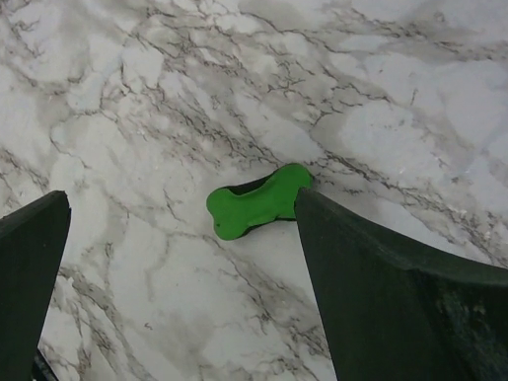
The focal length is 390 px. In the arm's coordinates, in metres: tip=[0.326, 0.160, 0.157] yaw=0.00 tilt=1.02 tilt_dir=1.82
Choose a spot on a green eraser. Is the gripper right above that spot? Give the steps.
Green eraser: pixel (241, 208)
Spot straight below the gripper: (254, 192)
Offset right in the picture ≈ -0.010 m
Offset up in the picture ≈ -0.011 m
Picture right, in the arm's axes = (cos(yaw), sin(yaw)) = (cos(0.00), sin(0.00)) = (1.000, 0.000)
Picture up, in the arm's axes = (-sin(yaw), cos(yaw)) = (0.000, 1.000)
Move = offset right × picture right + offset up × picture up = -0.010 × (1.000, 0.000) + (-0.011) × (0.000, 1.000) = (-0.010, -0.011) m
New position = tip + move = (0.326, 0.160) + (-0.010, -0.011) = (0.316, 0.149) m
Length of the move = √((-0.010)² + (-0.011)²) = 0.015 m
Lined up (within 0.02 m)? 0.015 < 0.02, so yes
